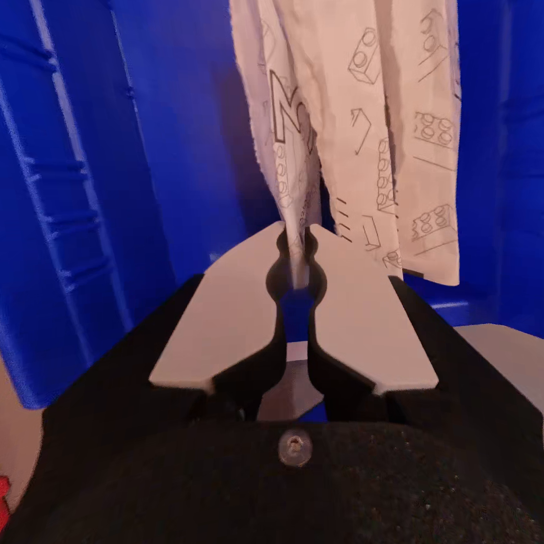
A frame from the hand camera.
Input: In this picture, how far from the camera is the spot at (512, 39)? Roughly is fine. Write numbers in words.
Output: Four inches
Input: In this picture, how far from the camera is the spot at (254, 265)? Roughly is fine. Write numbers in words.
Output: Four inches
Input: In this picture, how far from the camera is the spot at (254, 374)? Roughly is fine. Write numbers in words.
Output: Three inches
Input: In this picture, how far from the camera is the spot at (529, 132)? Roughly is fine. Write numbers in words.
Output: Four inches
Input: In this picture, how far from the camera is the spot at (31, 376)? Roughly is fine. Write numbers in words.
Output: Five inches
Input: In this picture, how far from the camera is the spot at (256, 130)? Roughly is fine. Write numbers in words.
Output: Four inches
